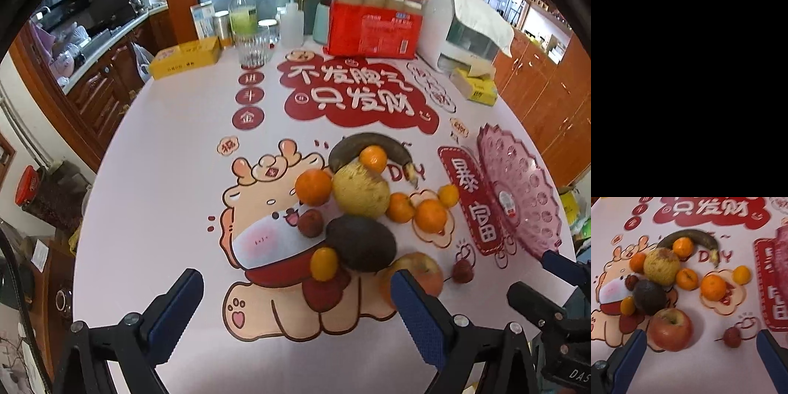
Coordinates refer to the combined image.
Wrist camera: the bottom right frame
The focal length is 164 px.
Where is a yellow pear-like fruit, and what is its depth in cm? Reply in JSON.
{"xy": [661, 266], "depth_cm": 26.9}
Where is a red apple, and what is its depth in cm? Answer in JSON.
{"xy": [672, 330], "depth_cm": 21.9}
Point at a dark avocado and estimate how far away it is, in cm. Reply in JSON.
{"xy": [649, 296], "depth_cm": 25.7}
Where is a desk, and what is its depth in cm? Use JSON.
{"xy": [701, 383], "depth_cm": 22.6}
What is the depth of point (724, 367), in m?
0.235
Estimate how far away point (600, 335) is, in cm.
27.7
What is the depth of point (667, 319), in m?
0.228
